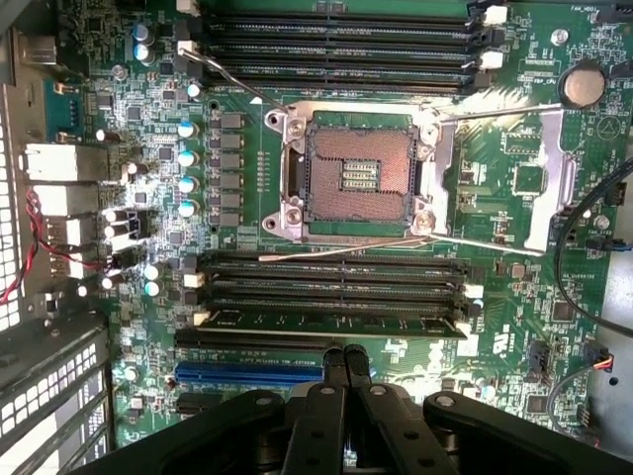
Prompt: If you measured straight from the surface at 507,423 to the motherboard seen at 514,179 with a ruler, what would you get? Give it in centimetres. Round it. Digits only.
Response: 16

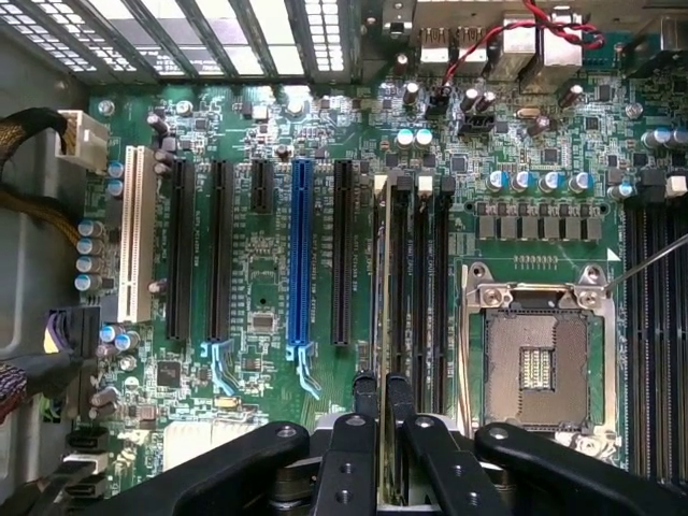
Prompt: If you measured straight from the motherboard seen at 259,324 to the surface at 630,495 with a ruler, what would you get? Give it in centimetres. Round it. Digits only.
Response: 17

